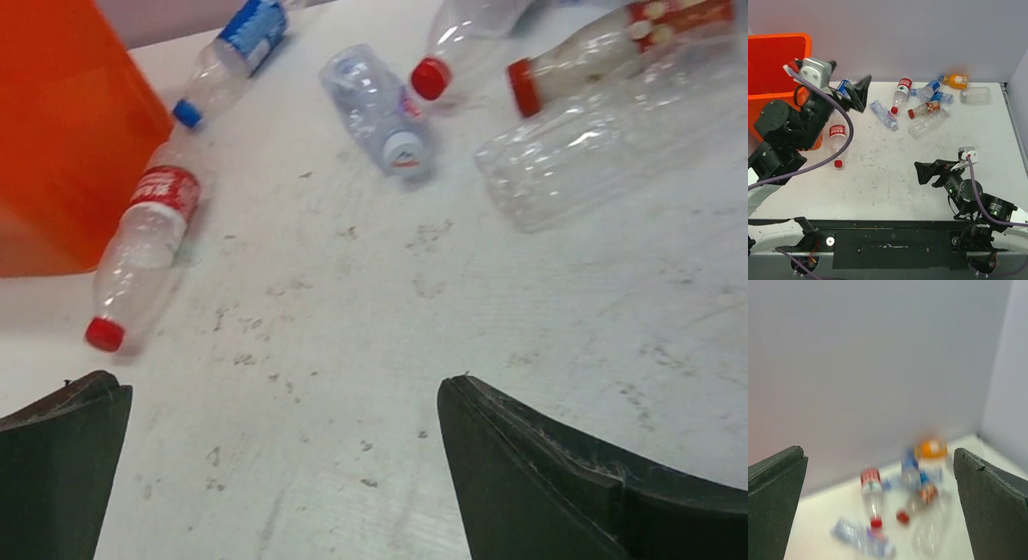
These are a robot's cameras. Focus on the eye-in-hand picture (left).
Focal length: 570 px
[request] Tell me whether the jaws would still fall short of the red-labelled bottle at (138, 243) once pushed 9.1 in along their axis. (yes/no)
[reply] yes
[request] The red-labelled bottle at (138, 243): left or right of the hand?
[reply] For the red-labelled bottle at (138, 243), it's left.
